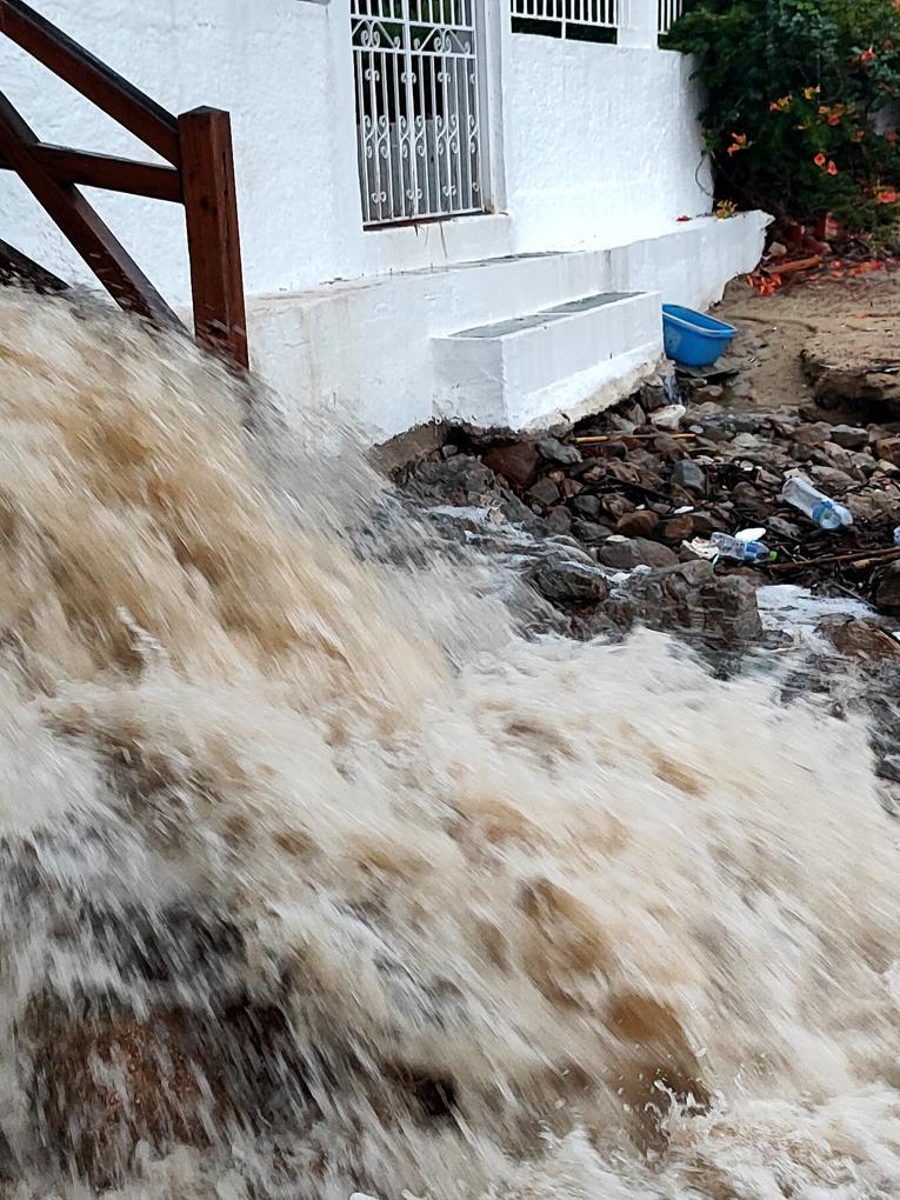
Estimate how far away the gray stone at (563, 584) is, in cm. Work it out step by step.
Edge pixels: (525, 578), (611, 587)
True size ≈ 32.7 cm
Size in the image = √((611 − 525)² + (587 − 578)²) = 86 px
Focal length ≈ 1570 px
Distance from the camera = focal length × true size / size in the image = 1570 × 32.7 / 86 = 597.0 cm
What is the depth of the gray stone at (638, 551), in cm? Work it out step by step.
Edge pixels: (596, 555), (678, 555)
True size ≈ 35.9 cm
Size in the image = 678 − 596 = 82 px
Distance from the camera = focal length × true size / size in the image = 1570 × 35.9 / 82 = 687.4 cm
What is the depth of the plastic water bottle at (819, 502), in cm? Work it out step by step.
Edge pixels: (786, 476), (852, 524)
True size ≈ 38.5 cm
Size in the image = √((852 − 786)² + (524 − 476)²) = 82 px
Distance from the camera = focal length × true size / size in the image = 1570 × 38.5 / 82 = 737.1 cm
